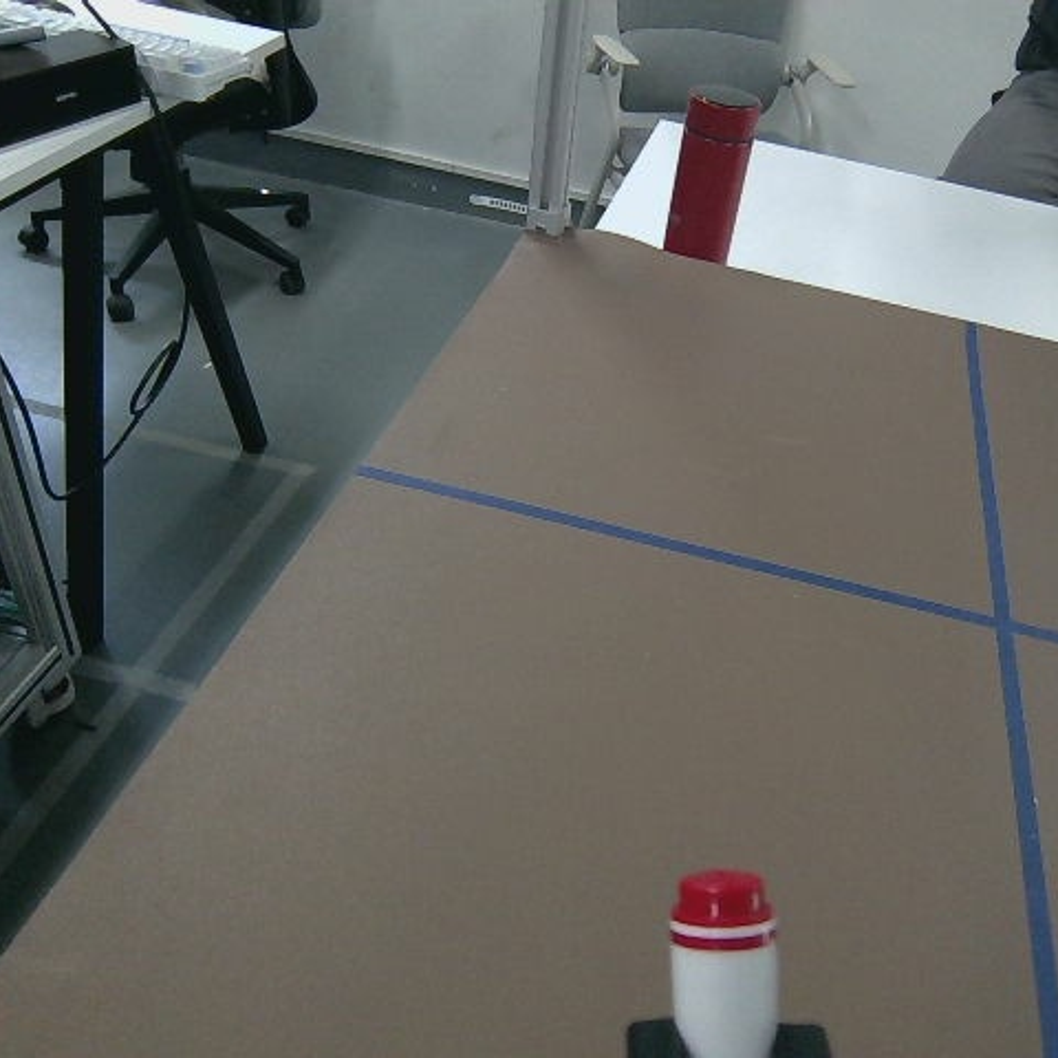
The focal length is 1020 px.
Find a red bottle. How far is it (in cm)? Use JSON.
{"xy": [719, 170], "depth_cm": 91.5}
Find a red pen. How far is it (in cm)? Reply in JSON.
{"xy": [724, 959], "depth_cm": 15.1}
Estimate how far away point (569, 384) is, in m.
0.726
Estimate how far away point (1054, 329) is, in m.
1.153
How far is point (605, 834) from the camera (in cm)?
45.6
